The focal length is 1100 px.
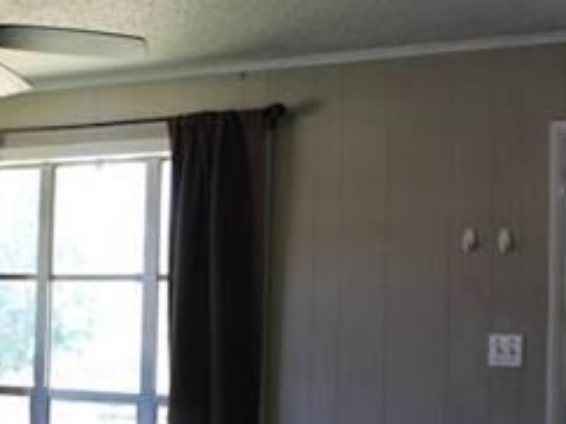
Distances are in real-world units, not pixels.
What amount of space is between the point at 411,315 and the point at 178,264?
93 cm

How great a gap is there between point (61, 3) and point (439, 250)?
1.66m

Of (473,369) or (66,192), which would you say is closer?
(473,369)

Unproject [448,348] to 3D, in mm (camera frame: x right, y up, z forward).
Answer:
(603, -509, 4168)

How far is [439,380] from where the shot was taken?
13.7ft

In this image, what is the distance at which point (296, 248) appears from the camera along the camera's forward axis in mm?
4411

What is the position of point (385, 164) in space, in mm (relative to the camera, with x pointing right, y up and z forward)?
(382, 177, 4335)

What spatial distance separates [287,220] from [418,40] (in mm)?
835

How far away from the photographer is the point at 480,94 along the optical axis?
167 inches

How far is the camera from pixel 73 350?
15.6ft

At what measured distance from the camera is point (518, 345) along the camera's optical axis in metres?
4.08

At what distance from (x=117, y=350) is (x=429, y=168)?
1519 millimetres

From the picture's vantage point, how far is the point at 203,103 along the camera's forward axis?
4.62m

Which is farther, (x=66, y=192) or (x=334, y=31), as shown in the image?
(x=66, y=192)

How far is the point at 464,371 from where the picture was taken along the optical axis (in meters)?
4.14

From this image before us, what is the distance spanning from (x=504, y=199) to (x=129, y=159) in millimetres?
1577

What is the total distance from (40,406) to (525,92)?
7.87ft

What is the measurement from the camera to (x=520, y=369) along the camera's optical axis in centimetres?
407

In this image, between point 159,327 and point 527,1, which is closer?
point 527,1

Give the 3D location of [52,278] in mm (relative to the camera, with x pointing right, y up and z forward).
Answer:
(-1030, -294, 4826)

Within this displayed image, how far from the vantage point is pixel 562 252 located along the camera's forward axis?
13.3 feet
